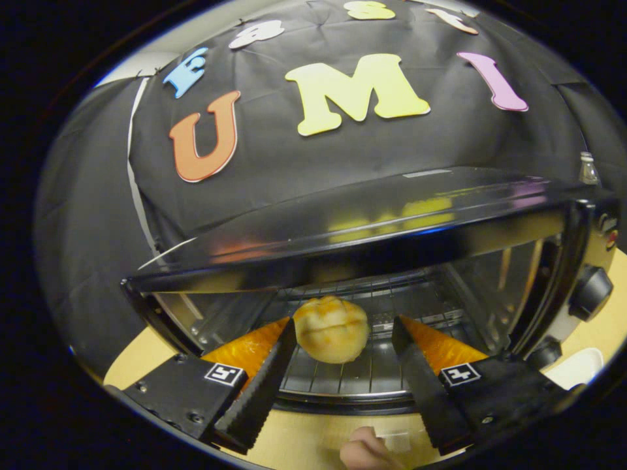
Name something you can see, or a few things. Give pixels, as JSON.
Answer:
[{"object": "round golden bun", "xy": [331, 329]}, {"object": "black electric oven", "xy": [378, 209]}, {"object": "white plate", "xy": [575, 369]}]

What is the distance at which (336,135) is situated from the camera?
0.480 metres

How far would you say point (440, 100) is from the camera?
1.224 ft

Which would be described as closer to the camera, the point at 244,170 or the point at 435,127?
the point at 435,127

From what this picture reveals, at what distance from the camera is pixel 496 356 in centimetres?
5.1

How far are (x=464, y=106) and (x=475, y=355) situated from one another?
2.116 ft

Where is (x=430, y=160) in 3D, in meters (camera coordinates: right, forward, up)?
(0.288, 0.440, 0.219)

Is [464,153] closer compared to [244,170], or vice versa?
[464,153]

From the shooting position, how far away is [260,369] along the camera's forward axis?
8.1 cm

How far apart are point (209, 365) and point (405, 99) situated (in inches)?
25.68

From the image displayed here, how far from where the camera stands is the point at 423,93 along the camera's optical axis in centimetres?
38.2

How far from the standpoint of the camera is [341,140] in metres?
0.481

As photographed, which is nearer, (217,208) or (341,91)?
(341,91)

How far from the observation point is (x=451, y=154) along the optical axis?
41.6 centimetres

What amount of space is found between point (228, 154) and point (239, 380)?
626 millimetres

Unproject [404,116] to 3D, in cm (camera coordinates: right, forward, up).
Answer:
(22.2, 42.2, 35.3)

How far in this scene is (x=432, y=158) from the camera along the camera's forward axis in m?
0.436

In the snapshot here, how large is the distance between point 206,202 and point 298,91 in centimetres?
47.1
